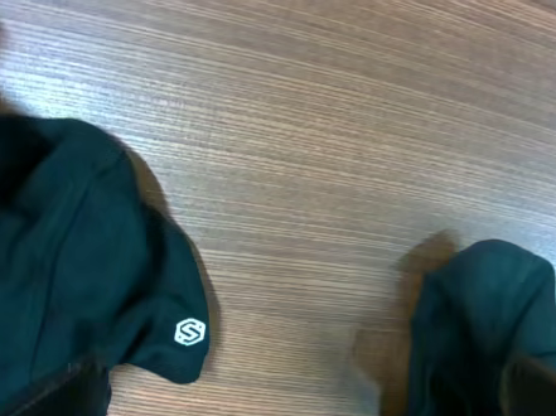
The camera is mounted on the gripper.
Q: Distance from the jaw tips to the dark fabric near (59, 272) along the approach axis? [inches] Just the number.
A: 4.7
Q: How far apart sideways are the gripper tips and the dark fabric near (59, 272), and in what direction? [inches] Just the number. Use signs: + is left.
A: 5.4
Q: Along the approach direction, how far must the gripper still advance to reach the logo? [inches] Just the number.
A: 5.1
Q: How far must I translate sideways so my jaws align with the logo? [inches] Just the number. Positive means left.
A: 2.9
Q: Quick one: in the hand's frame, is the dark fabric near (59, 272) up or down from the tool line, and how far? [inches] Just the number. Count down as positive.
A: 1.9
